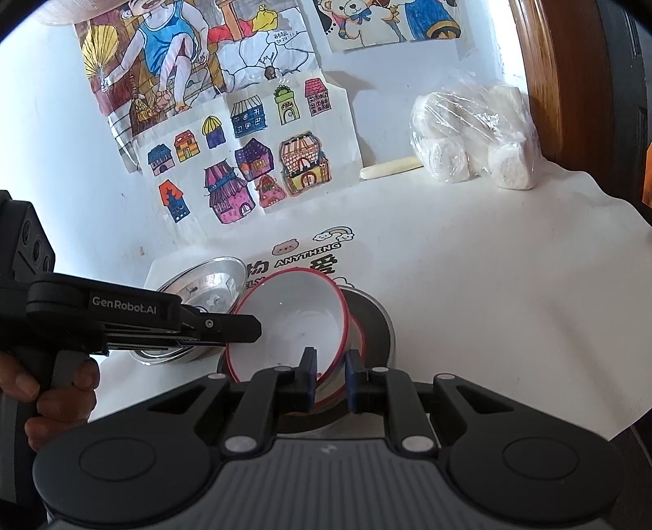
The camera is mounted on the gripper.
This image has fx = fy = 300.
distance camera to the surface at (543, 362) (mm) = 185
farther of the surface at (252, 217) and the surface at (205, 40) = surface at (252, 217)
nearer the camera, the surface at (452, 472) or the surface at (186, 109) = surface at (452, 472)
